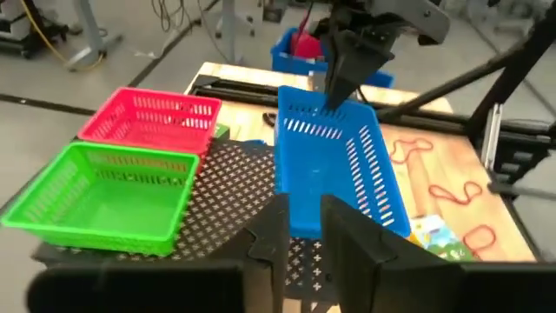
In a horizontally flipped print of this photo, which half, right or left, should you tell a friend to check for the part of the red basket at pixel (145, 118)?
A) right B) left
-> A) right
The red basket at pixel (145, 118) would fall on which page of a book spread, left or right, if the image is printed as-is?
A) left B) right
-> A) left
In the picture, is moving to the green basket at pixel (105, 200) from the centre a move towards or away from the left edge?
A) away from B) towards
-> B) towards
